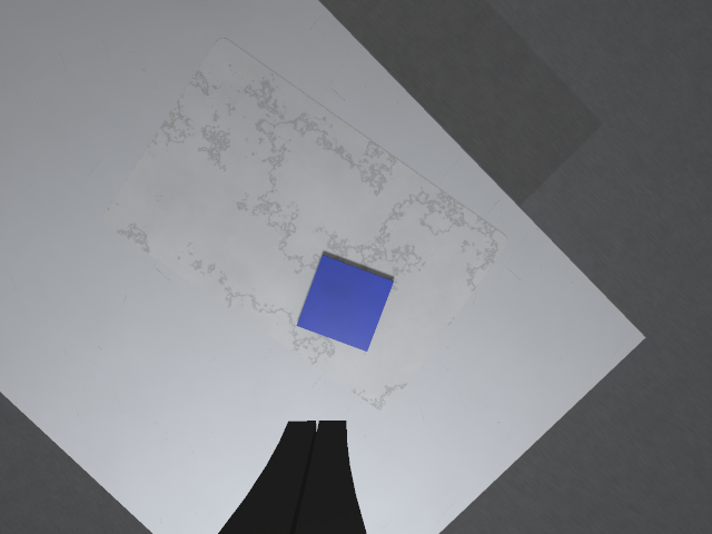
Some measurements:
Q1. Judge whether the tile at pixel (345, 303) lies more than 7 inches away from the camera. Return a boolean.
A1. true

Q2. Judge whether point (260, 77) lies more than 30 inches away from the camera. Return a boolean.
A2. false

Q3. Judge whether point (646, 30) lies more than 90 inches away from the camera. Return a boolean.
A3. false

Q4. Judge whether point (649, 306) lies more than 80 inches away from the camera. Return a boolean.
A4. false

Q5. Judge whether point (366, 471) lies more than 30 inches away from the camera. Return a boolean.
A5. false

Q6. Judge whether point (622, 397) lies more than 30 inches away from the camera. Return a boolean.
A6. true

